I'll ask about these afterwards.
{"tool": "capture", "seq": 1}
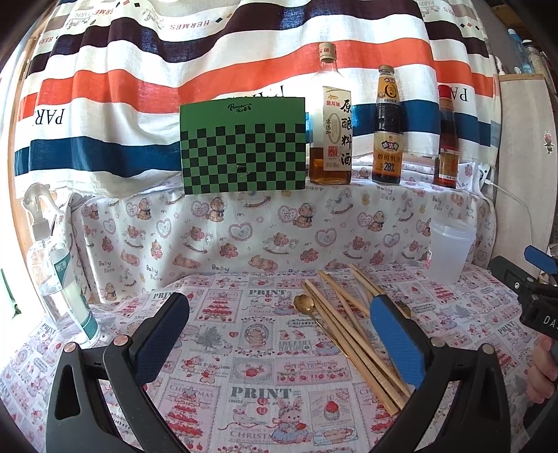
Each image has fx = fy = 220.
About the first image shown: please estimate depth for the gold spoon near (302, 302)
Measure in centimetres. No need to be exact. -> 27
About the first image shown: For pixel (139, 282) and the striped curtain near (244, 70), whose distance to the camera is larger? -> pixel (139, 282)
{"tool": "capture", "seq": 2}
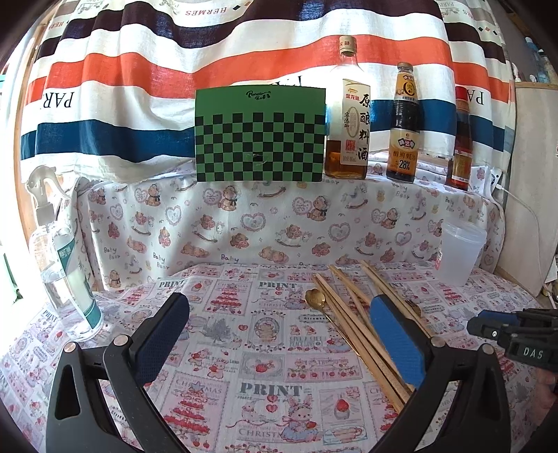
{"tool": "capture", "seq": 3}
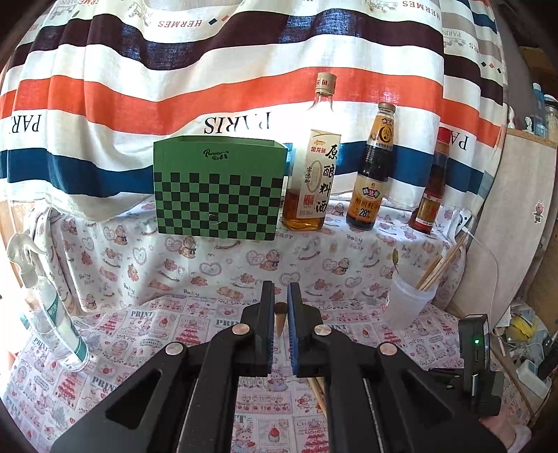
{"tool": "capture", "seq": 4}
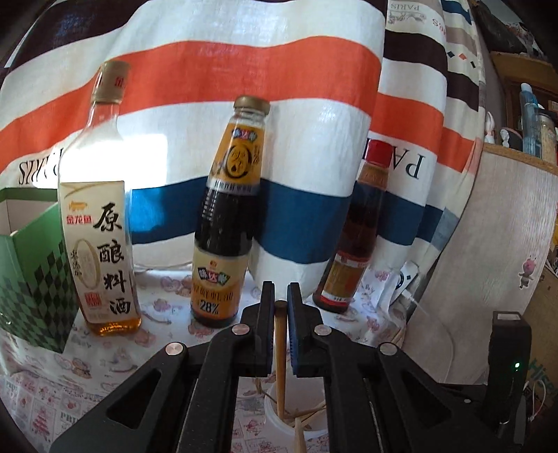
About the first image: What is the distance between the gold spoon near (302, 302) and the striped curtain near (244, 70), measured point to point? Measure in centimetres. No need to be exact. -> 40
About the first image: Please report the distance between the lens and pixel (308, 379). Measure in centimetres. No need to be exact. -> 17
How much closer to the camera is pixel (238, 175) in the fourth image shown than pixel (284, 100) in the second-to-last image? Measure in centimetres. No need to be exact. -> 13
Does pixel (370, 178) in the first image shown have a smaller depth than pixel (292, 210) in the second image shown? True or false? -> false
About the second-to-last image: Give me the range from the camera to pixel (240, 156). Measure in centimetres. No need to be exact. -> 25
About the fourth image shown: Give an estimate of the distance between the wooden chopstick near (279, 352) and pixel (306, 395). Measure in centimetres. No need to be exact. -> 17
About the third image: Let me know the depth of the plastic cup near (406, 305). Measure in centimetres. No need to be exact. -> 32
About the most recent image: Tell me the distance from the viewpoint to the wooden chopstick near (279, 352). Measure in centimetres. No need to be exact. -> 12
